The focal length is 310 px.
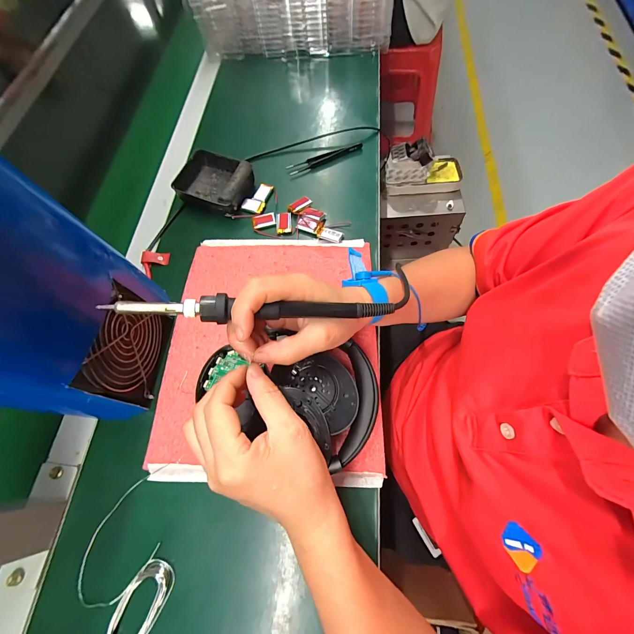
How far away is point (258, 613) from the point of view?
26.1cm

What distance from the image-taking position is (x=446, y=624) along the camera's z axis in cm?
56.7

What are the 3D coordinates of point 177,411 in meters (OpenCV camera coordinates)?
(-0.146, 0.099, 0.325)

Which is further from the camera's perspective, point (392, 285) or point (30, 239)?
point (392, 285)

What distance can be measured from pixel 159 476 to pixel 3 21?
66.41 inches

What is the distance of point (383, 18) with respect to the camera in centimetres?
55.5

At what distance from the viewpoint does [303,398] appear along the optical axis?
0.952 feet

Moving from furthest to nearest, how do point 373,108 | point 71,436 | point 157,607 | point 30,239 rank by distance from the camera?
point 373,108 → point 71,436 → point 157,607 → point 30,239

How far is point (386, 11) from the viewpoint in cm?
54.9

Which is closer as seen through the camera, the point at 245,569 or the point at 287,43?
the point at 245,569

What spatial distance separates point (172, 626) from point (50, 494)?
169 millimetres

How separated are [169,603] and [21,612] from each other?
134mm

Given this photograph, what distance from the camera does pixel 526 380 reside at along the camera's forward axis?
0.237 metres

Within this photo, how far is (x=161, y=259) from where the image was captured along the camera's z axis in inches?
16.32

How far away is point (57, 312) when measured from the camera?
227 mm

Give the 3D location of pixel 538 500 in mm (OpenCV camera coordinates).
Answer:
(145, 120, 204)

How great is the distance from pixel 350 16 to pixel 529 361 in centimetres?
63.8

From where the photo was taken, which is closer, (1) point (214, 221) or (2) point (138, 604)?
(2) point (138, 604)

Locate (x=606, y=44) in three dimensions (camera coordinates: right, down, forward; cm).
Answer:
(152.7, -143.7, 164.8)

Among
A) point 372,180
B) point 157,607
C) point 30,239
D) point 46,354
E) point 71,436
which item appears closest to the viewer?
point 30,239

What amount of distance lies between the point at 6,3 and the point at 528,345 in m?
1.792

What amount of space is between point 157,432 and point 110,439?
0.066m

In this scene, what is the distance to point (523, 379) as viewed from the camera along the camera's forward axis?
240 mm
